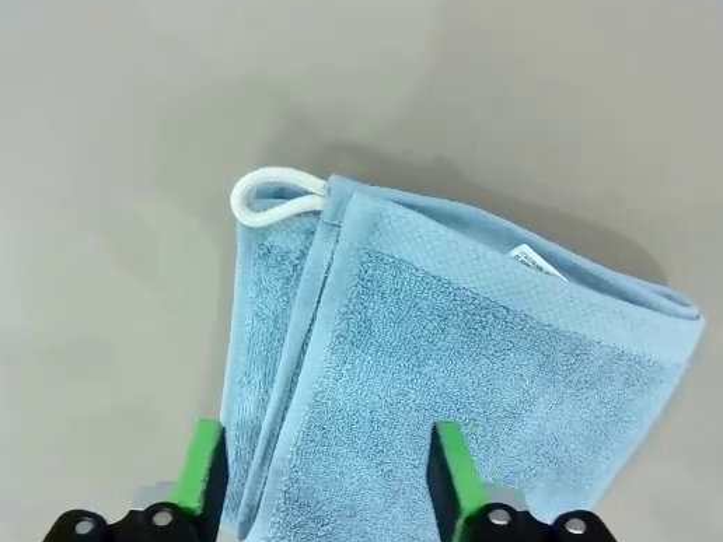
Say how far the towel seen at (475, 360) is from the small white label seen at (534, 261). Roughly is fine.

Roughly 4 centimetres

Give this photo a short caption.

Folded blue towel near gripper fingers

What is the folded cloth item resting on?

A plain greyish-beige surface

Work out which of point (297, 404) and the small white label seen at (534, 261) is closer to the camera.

The small white label seen at (534, 261)

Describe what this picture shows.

A folded light blue towel with a white hanging loop lies on a plain greyish-beige surface, with two black and green gripper fingers at the bottom edge.

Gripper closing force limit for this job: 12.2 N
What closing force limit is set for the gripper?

The gripper's closing force limit is 12.2 N.

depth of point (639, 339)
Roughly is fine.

Roughly 16 centimetres

